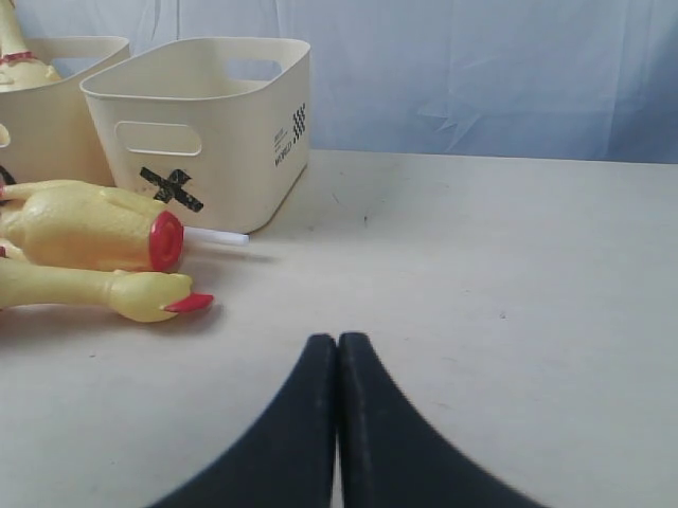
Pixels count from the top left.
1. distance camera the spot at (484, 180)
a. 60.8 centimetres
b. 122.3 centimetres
a. 60.8 centimetres
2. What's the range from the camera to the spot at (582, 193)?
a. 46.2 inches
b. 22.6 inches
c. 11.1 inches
b. 22.6 inches
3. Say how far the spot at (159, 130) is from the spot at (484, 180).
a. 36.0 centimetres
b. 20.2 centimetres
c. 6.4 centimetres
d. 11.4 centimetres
a. 36.0 centimetres
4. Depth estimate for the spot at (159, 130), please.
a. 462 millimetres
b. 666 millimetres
a. 462 millimetres
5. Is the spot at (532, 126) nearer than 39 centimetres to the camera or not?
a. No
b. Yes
a. No
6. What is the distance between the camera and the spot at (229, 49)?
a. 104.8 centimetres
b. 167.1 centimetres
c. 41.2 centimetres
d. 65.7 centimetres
d. 65.7 centimetres
